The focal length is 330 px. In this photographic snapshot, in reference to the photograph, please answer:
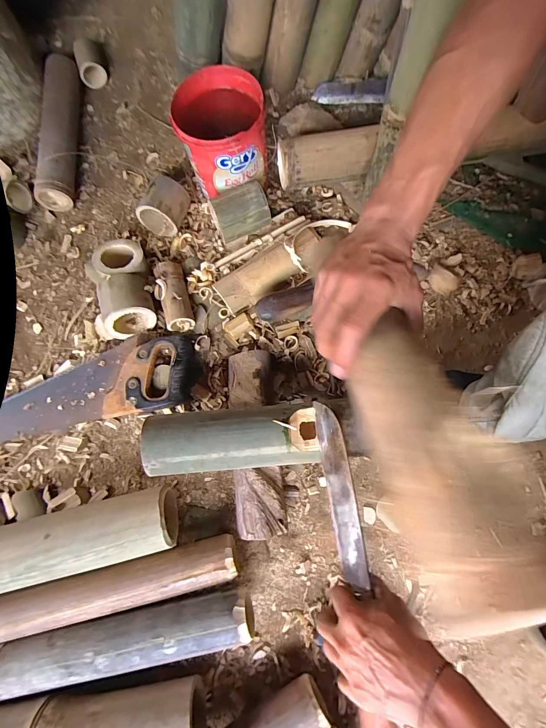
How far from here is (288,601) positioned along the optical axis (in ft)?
1.567

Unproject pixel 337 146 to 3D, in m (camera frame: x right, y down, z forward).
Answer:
(0.101, -0.341, 0.520)

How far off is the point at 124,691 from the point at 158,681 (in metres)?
0.040

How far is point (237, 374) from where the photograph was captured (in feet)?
1.700

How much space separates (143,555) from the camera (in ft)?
1.435

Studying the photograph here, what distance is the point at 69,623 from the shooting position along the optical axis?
43.1 centimetres

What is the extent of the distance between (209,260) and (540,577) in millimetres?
552

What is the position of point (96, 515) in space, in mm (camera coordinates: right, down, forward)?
(-232, 198, 434)

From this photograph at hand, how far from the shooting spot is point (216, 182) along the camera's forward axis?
0.553 metres

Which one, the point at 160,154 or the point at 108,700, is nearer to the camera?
the point at 108,700

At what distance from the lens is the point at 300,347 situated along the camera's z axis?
55.8 centimetres

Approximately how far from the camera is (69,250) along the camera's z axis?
2.046 ft

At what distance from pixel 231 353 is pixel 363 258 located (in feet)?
0.999

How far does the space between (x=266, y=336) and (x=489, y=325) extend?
0.389 m

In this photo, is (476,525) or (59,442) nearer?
(476,525)

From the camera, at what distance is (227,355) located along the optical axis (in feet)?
1.792

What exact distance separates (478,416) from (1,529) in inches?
25.13

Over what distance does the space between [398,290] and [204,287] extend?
14.11 inches

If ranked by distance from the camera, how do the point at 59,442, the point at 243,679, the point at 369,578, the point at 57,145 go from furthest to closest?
1. the point at 57,145
2. the point at 59,442
3. the point at 243,679
4. the point at 369,578

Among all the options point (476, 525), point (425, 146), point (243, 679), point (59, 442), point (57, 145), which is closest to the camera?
point (476, 525)

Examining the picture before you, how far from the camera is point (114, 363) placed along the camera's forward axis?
21.27 inches

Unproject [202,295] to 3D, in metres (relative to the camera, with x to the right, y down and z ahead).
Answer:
(-0.120, -0.116, 0.558)

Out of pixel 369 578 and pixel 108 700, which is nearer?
pixel 369 578
